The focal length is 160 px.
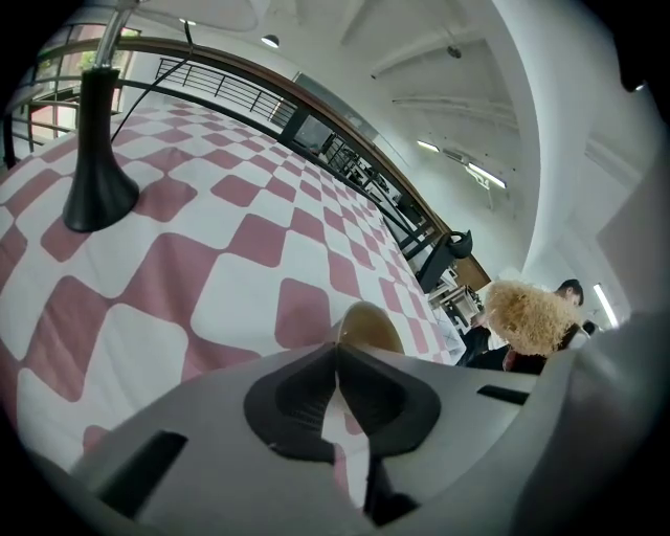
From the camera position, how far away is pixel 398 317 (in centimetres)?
29.8

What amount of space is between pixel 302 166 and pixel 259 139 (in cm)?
17.4

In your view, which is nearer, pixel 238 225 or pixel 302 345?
pixel 302 345

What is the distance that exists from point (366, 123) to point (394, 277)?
6.471 m

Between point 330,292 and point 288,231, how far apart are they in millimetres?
112

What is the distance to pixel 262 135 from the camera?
1.495ft

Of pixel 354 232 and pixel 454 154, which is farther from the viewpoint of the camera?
pixel 454 154

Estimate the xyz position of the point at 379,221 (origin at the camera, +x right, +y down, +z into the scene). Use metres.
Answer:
(0.197, -0.198, 0.678)

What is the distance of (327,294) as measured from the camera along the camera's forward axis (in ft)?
0.693

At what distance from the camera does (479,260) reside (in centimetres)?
334.4

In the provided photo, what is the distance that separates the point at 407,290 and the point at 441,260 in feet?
2.087

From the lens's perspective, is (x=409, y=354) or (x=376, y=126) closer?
(x=409, y=354)

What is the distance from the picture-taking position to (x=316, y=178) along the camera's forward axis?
49.9 cm

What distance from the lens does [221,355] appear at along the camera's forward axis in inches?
3.79

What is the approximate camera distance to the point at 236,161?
25.4 cm

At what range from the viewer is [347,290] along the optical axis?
24.4cm

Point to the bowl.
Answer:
[369,326]

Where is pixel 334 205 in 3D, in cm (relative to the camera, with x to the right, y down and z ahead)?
(-0.2, -17.1, 43.5)
